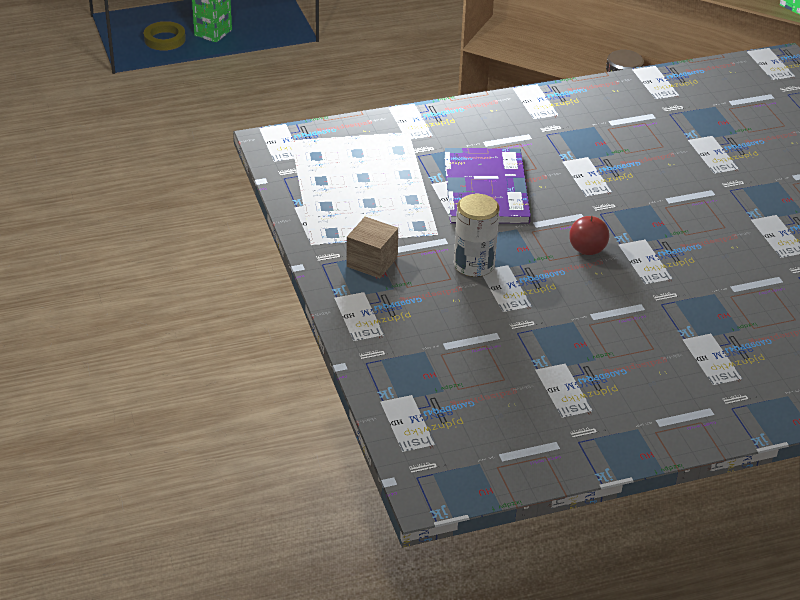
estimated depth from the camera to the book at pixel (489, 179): 269 cm
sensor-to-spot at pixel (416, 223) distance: 262 cm
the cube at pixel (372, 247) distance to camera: 248 cm
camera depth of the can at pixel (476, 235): 246 cm
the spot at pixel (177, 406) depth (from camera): 324 cm
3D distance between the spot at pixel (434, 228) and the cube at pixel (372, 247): 17 cm
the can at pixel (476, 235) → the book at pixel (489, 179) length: 26 cm
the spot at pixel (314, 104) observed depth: 409 cm
